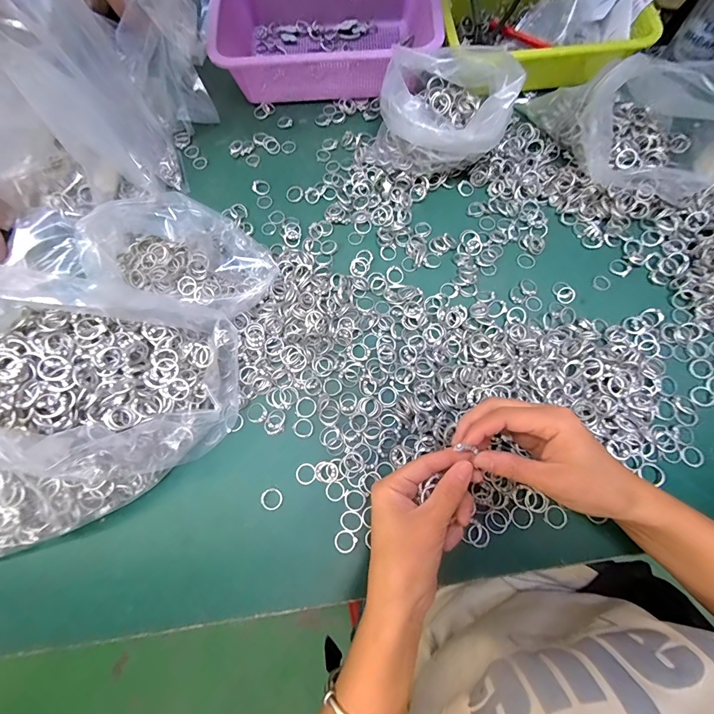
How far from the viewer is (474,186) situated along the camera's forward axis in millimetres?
484

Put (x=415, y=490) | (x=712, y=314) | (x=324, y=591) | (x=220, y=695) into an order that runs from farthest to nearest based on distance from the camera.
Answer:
(x=220, y=695)
(x=712, y=314)
(x=324, y=591)
(x=415, y=490)

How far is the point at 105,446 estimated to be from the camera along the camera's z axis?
1.052 feet

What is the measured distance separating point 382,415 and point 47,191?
1.637 ft

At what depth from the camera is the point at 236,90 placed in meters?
0.527

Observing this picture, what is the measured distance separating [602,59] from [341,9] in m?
0.453

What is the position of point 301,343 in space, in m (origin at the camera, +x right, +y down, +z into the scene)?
(-0.062, -0.015, 0.411)

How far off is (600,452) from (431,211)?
1.139ft

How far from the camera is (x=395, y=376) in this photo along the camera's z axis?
1.315 ft

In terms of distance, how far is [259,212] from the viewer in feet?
1.578

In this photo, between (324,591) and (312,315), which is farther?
(312,315)

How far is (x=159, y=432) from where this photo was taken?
34.7 centimetres

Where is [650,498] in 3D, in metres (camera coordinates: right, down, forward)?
(0.199, 0.096, 0.251)

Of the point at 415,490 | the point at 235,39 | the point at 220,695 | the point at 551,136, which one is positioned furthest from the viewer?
the point at 220,695

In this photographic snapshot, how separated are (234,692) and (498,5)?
153.5 cm

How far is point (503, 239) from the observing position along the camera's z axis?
1.497ft

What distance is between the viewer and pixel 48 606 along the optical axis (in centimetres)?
34.1

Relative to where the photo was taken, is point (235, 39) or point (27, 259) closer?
point (27, 259)

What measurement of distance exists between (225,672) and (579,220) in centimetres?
123.7

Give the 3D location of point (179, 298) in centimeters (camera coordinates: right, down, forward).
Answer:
(-18.2, -6.1, 38.2)

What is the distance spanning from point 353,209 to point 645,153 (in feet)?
1.174

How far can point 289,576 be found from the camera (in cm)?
34.5
